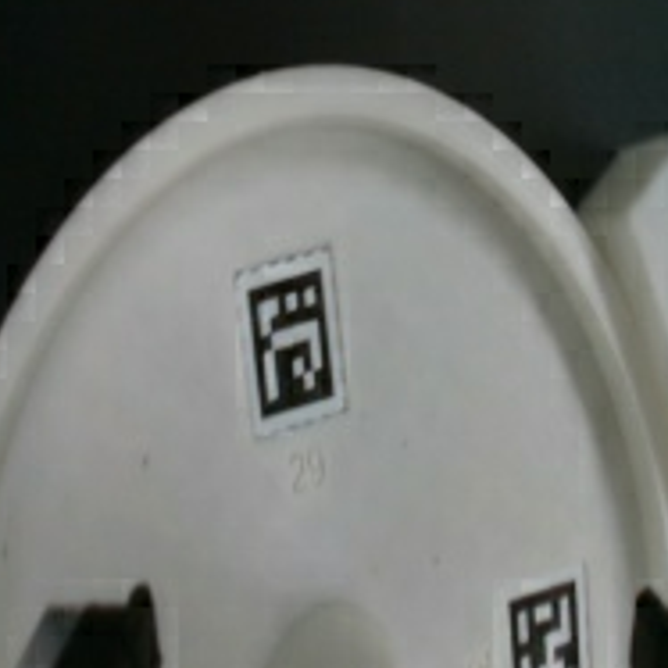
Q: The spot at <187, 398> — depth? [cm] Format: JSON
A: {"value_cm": 15.1}
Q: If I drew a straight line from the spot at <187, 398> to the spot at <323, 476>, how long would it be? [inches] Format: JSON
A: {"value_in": 1.5}
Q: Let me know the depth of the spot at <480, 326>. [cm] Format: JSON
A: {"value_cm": 15.7}
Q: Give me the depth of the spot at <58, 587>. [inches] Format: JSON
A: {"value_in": 5.9}
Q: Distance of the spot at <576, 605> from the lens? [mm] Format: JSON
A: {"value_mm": 163}
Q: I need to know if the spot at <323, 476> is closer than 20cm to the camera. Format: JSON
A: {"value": true}
